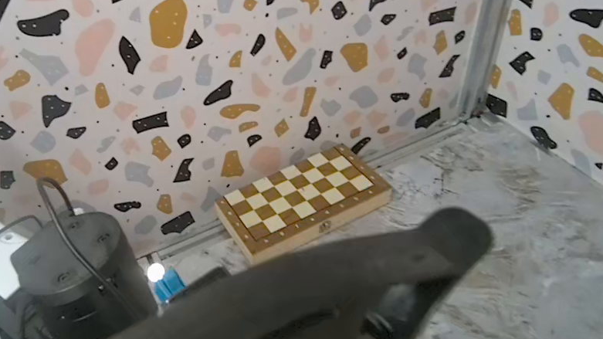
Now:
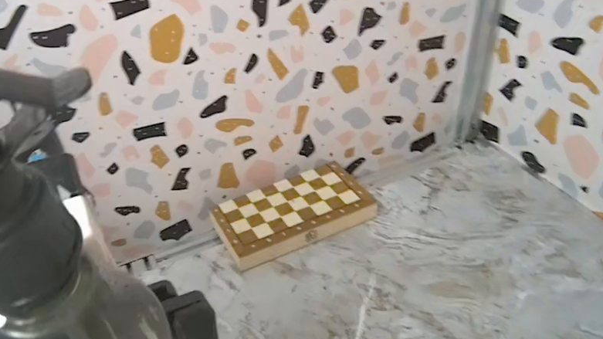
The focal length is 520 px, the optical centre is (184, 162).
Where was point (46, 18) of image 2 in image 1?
[35, 3]
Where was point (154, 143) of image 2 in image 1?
[156, 134]
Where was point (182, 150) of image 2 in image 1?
[185, 140]
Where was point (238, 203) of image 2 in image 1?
[245, 193]
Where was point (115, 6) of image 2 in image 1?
out of view
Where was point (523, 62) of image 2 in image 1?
[537, 34]
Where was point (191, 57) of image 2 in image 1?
[195, 41]
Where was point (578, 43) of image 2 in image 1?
[601, 15]
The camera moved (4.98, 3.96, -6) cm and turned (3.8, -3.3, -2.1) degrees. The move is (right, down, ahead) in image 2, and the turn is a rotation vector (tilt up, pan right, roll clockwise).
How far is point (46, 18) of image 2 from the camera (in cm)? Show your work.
In image 1: (35, 3)
Lens distortion: small, but non-square pixels can throw off triangulation
Estimated depth ≈ 68.0 cm
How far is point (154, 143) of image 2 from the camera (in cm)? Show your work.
In image 1: (156, 134)
Lens distortion: small
With the camera's turn undone = (156, 134) rotated by (-3.8, 3.3, 2.1) degrees = (186, 168)
Parallax in x = 186 - 154 = 32 px
Pixels from centre = 186 - 184 = 2 px
Depth = (focal length × move right - pixels from centre × move ahead) / parallax = (520 × 4.98 - 2 × (-6)) / 32 = (2589.6 - (-12)) / 32 = 2601.6 / 32 = 81.3 cm
